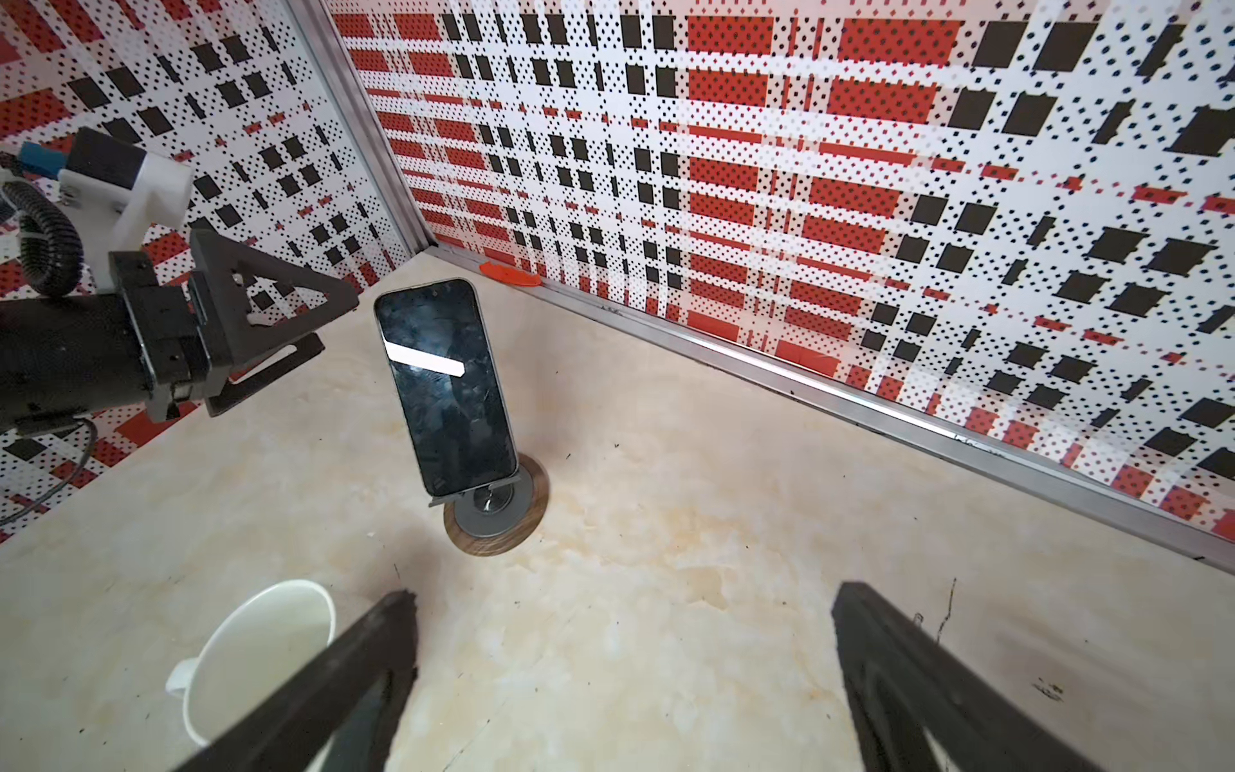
A puck slides from the phone horizontally toward the right border of the image. Will it go over the image's central vertical line?
(1) no (2) yes
Answer: 2
Cropping slivers off the image's upper edge, which object is lost sooner, the white mug or the phone?
(1) the white mug (2) the phone
Answer: 2
Hit the phone from its left side, as seen in the image: would it move toward the picture's middle?
(1) no (2) yes
Answer: 2
